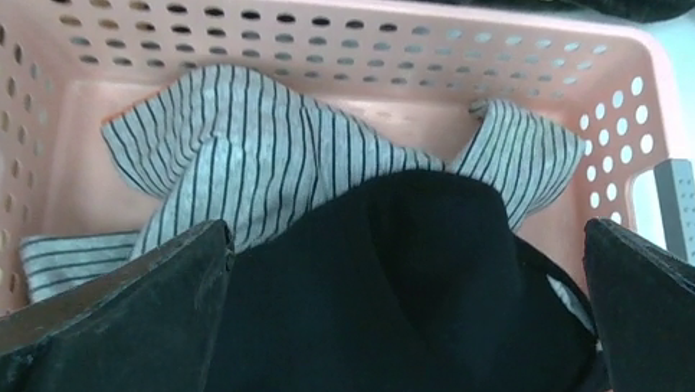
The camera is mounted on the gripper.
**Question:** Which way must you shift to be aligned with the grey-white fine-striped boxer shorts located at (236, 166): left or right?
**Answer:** Left

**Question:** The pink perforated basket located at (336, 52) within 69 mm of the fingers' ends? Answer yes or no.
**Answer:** No

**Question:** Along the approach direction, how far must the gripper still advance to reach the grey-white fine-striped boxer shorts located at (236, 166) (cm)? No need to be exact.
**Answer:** About 7 cm

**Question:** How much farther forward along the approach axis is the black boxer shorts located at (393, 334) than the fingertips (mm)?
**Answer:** About 7 mm

